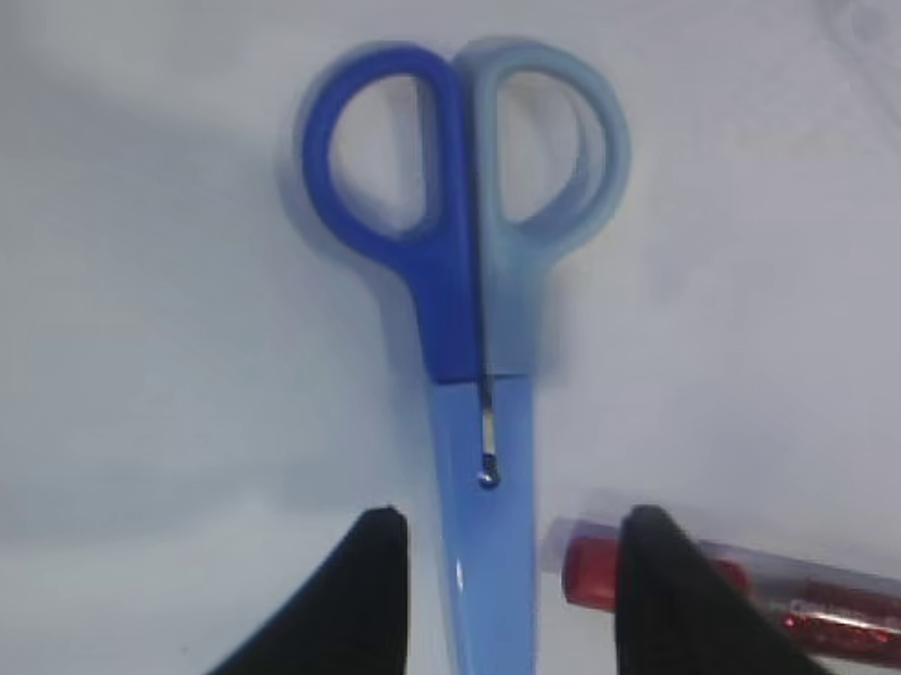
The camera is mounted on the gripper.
Question: Approach-axis distance from fingertips to the scissors at x=474, y=266, please. Measure in mm. Return JSON.
Answer: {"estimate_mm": 44}

Question: By how much, and which way, is the scissors at x=474, y=266 off to the side of the gripper? Measure in mm. Return JSON. Count right as positive.
Answer: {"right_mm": -7}

Question: Straight-line distance, gripper fingertips to the red glue pen at x=846, y=615? Measure in mm. Return JSON.
Answer: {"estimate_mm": 87}

Question: In the wrist camera image, does the gripper need to move up or down to point straight at the scissors at x=474, y=266? Return JSON.
Answer: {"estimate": "up"}

